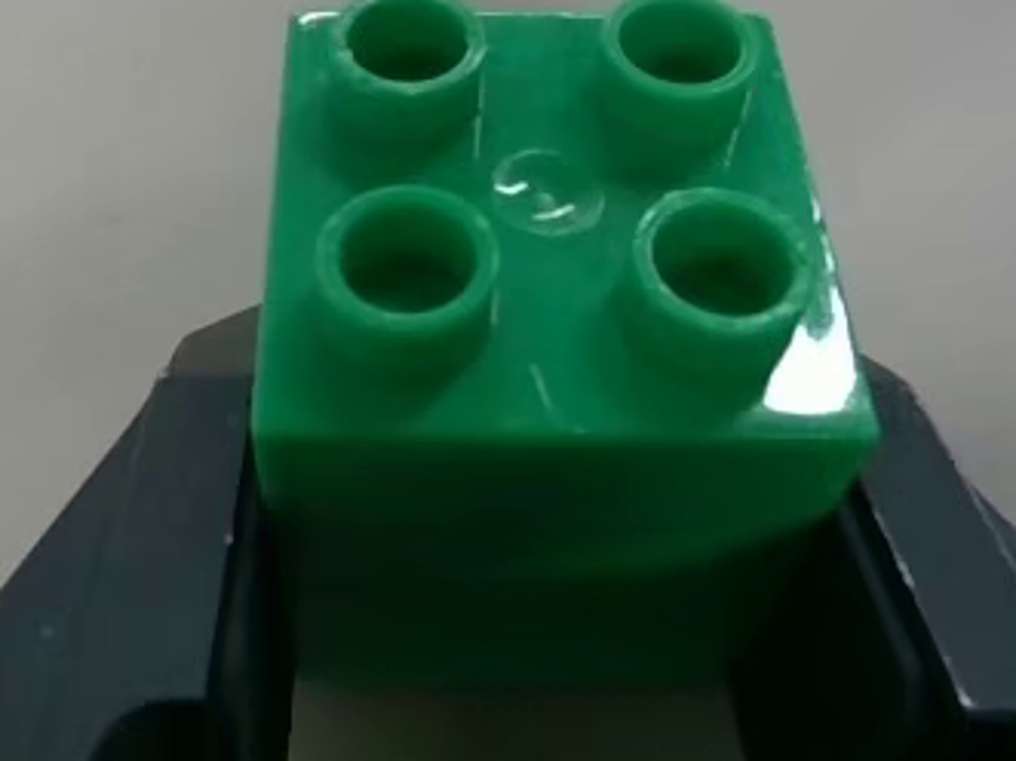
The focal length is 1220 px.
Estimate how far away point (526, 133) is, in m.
0.08
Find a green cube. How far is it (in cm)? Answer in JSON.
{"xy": [560, 403], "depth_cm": 6.4}
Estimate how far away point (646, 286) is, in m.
0.06
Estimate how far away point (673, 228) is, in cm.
6.7
